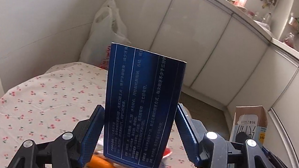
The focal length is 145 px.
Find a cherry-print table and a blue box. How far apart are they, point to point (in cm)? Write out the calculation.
Cherry-print table: at (32, 111), depth ~ 28.1 cm
Blue box: at (142, 104), depth ~ 10.4 cm
Offset in the image plane ~ 28.3 cm
Depth offset = 28.1 - 10.4 = 17.7 cm
Straight-line distance = sqrt(offset in the image plane**2 + depth offset**2) = sqrt(28.3**2 + 17.7**2) = 33.4 cm
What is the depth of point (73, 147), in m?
0.068
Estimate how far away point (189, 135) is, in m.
0.081
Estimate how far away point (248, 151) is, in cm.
5.4
